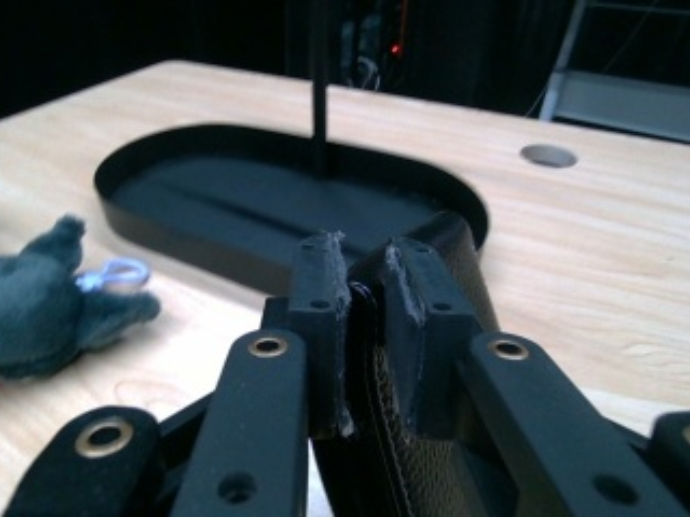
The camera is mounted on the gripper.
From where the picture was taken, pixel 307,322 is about 7.7 centimetres away.
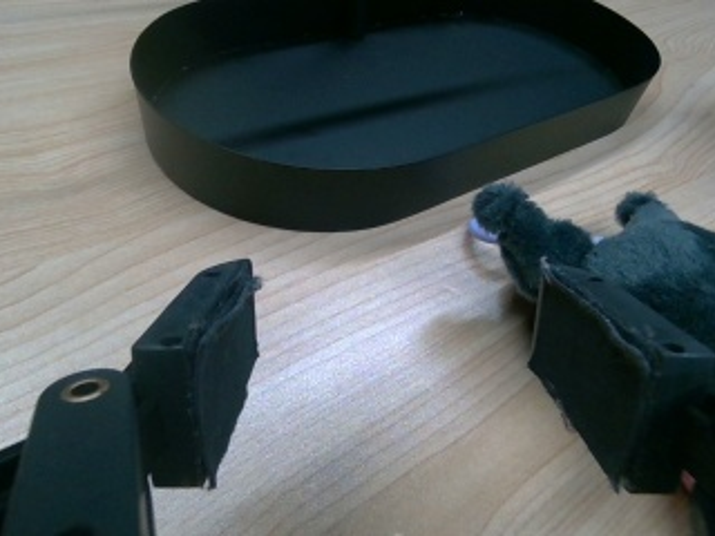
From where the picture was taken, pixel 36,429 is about 5.6 centimetres away.
